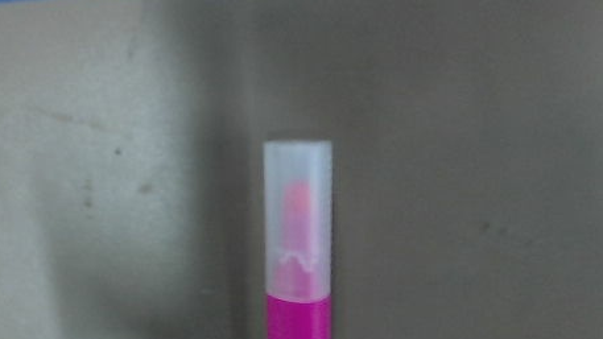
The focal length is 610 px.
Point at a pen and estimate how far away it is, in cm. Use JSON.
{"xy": [297, 166], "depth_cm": 13.4}
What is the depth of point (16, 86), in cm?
15.4
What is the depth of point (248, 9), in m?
0.15
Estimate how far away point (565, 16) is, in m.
0.15
